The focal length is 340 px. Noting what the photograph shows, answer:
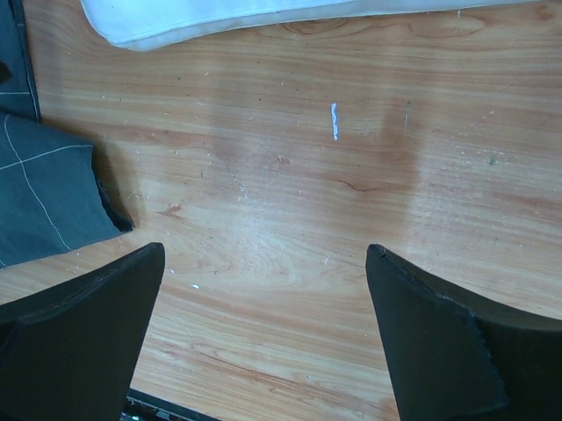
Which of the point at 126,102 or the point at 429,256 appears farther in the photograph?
the point at 126,102

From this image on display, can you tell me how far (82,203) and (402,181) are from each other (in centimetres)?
26.7

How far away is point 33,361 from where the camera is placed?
0.234 feet

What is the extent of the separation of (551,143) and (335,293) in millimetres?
177

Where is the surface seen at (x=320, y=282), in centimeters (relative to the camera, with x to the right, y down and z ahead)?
(3.4, 6.0, 27.4)

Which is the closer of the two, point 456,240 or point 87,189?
point 456,240

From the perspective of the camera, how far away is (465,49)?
21.5 cm

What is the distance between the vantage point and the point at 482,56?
0.21 m

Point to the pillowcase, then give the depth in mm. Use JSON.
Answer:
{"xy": [44, 193], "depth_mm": 306}

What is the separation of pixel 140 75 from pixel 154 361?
27.2 cm

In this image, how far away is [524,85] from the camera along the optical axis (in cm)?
21.0

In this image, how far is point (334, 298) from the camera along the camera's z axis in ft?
0.90

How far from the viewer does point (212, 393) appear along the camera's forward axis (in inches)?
12.94

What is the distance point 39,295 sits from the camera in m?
0.09

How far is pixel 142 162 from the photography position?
29.8 centimetres

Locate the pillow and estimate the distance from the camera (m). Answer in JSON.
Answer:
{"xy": [219, 18], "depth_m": 0.193}

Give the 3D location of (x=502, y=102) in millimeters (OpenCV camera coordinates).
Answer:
(143, -68, 215)

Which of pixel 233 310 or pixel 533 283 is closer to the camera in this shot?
pixel 533 283

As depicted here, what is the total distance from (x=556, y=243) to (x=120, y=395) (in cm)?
26.3
